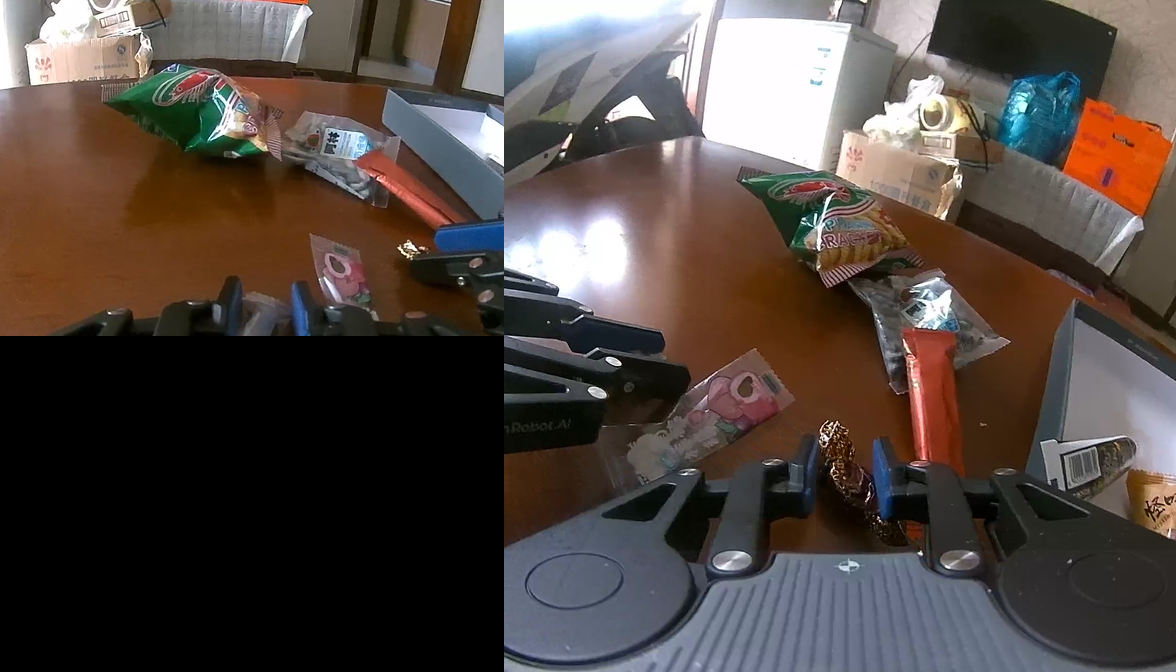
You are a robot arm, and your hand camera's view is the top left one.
Determine the physical width of the green cracker bag at (208, 114). Tell me briefly.
0.068 m
At what distance from the camera does the brown table at (37, 193) appear? Tell me briefly.
Around 0.234 m.
Quick one: depth of the green cracker bag at (208, 114)? Tell me briefly.
About 0.264 m.
